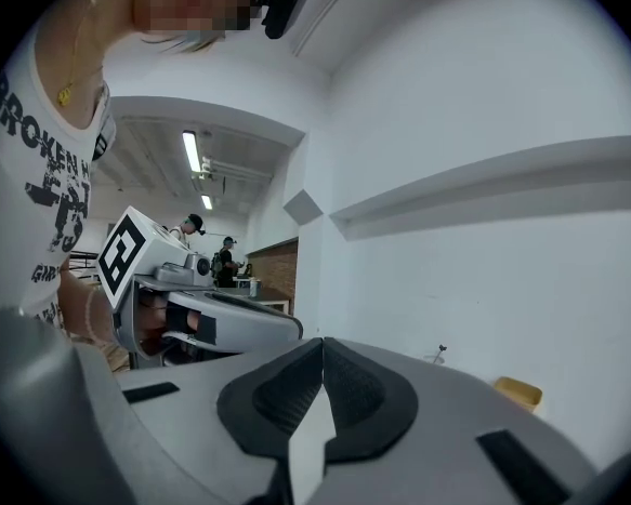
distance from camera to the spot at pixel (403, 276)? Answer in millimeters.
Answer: Estimated at 729 mm.
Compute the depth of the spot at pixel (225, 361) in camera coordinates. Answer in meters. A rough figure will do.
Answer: Looks like 0.07 m.
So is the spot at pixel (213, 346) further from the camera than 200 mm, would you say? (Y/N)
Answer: N.
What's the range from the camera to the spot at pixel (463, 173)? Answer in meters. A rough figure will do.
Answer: Maybe 0.42 m.
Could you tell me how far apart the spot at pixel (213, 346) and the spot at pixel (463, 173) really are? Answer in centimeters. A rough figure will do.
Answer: Roughly 76 cm in a straight line.
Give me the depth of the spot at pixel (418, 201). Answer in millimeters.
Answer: It's about 678 mm away.
